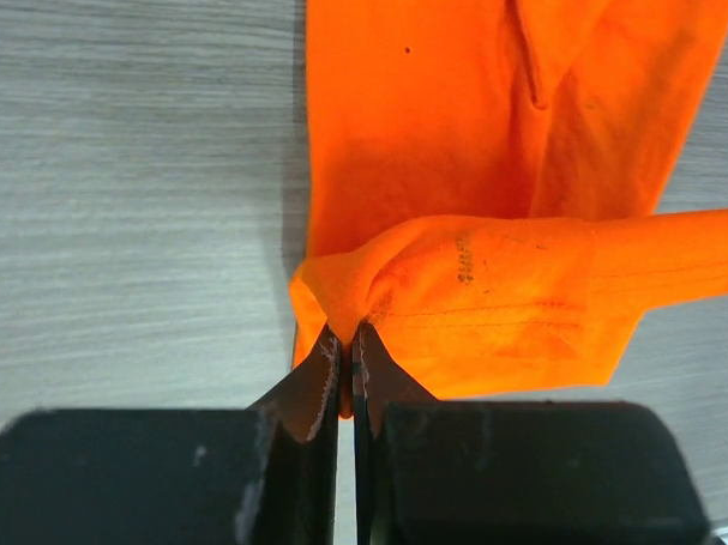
depth of pixel (612, 106) - 22 centimetres
camera-to-pixel (62, 107) distance - 17 centimetres
sensor-to-pixel (222, 206) distance - 20 centimetres
depth reading for pixel (459, 103) - 20 centimetres
pixel (517, 231) distance from lens - 15 centimetres
pixel (276, 135) camera distance - 19 centimetres
measured depth of pixel (579, 102) - 21 centimetres
range pixel (276, 135) to pixel (62, 107) - 8 centimetres
